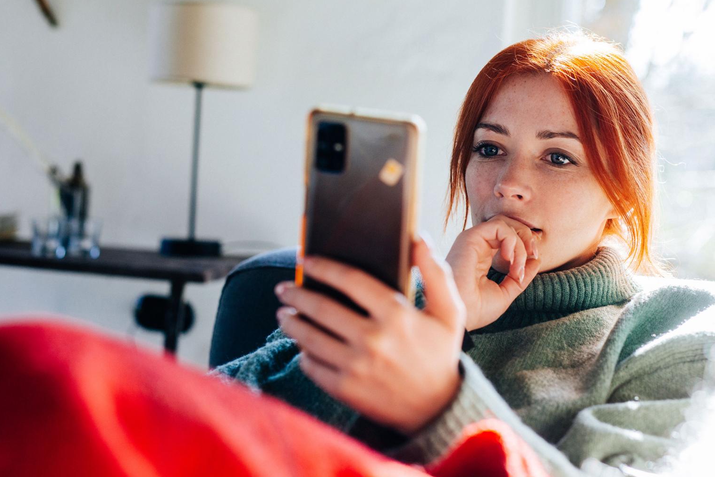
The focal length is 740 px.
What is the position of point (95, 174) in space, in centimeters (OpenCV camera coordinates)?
(-96, -24, 275)

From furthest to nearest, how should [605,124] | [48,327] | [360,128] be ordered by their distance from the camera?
[605,124] → [360,128] → [48,327]

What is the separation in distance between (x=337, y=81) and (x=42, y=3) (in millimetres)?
1142

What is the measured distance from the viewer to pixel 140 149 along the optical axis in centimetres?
268

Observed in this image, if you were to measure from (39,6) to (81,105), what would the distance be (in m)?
0.39

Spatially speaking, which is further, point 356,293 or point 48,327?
point 356,293

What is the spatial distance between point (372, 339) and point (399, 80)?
1985 millimetres

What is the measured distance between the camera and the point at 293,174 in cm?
253

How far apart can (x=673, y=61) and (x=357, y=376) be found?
6.92ft

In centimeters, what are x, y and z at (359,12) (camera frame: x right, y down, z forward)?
(1, -74, 241)

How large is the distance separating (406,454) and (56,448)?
0.30m

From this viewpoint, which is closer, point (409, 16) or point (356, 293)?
point (356, 293)

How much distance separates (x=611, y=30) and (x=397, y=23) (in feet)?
2.23

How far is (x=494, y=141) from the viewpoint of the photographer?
34.9 inches

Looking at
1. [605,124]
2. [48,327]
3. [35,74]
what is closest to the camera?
[48,327]

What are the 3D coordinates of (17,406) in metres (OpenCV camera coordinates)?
(-0.13, 0.06, 0.28)

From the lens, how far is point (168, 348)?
2.04m

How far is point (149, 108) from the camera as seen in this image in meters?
2.66

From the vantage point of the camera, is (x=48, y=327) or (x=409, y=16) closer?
(x=48, y=327)

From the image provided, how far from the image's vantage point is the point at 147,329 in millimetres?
2678

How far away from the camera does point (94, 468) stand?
10.7 inches

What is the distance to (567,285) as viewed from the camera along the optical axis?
0.84m

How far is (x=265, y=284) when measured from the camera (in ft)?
3.67
